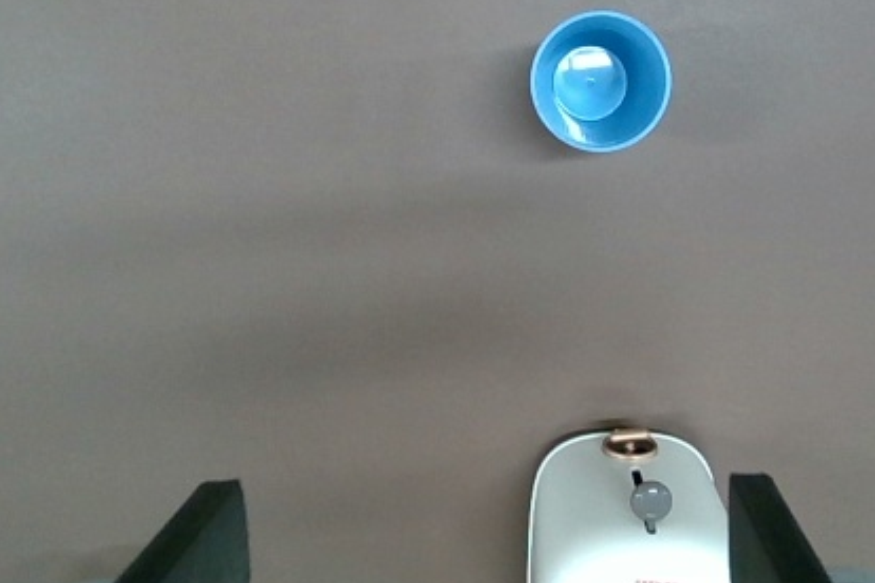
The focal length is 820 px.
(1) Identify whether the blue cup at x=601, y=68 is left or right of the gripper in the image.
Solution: In the photo, the blue cup at x=601, y=68 is found to the right of the gripper.
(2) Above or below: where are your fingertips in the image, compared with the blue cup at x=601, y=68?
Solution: The fingertips appear below the blue cup at x=601, y=68 in the image.
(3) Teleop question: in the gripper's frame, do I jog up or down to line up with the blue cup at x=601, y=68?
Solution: To aim directly at the blue cup at x=601, y=68, the end effector must shift, in its own frame, up.
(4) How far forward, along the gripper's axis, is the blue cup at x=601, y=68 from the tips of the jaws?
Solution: The remaining forward travel before the fingers are even with the blue cup at x=601, y=68 is 43.5 cm.
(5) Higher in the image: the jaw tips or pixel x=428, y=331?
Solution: In the image, pixel x=428, y=331 appears higher than the jaw tips.
